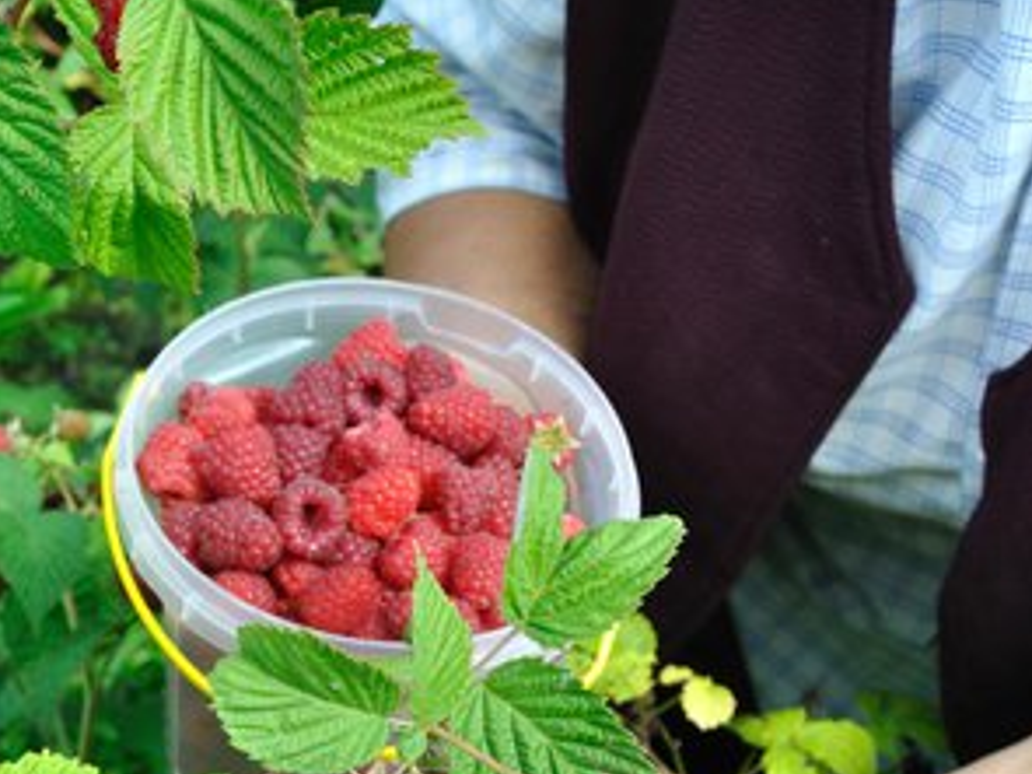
Teleop here, how wide is the clear plastic bucket at (274, 358) so I can set the jaws?

About 13.2 centimetres across.

Please estimate the real-world length of the cluster of raspberries at (348, 485), taking its longest visible dimension.

11.1 centimetres end to end.

How wide does the bucket full of raspberries at (344, 471) measure?

Around 13.1 centimetres, I'd say.

